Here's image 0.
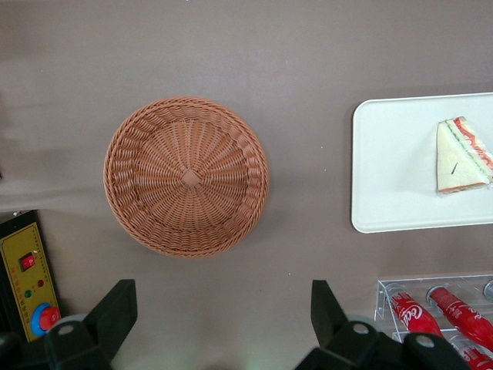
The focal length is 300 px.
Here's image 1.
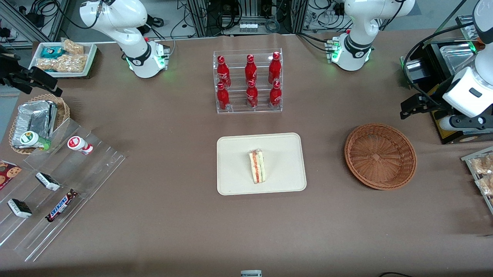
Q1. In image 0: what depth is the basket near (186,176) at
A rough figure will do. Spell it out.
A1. Twenty-three inches.

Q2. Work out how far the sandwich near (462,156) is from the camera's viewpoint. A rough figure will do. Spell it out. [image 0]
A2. Twenty-one inches.

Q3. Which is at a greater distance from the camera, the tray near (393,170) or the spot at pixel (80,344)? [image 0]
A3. The tray near (393,170).

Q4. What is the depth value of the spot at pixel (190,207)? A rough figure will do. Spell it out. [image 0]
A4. Twenty-three inches.

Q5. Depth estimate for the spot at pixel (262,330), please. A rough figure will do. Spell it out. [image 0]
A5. Twenty-six inches.

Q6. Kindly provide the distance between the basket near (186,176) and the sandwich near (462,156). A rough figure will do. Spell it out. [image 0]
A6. Twenty inches.

